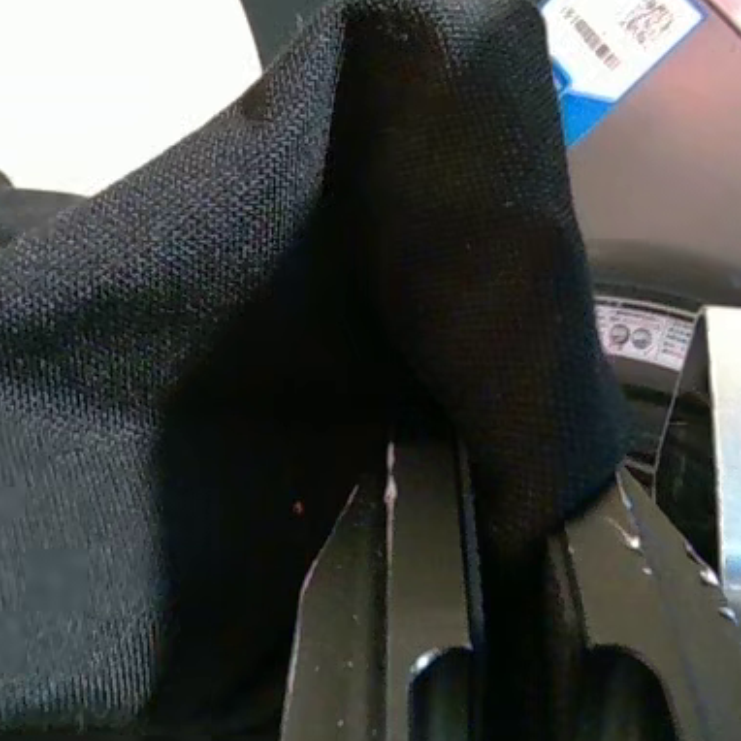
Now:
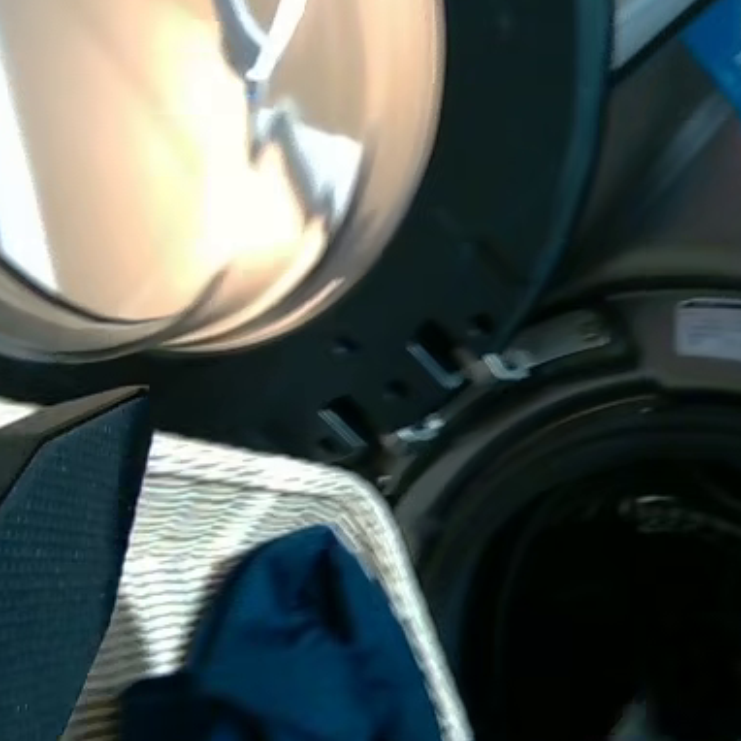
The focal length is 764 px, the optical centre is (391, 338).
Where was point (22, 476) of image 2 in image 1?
on the gripper
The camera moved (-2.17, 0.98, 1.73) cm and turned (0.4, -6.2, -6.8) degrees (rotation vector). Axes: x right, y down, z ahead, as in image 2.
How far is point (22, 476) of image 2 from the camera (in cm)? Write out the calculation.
Match in image 1: it moves with the camera, so can't triangulate
Depth ≈ 7.6 cm
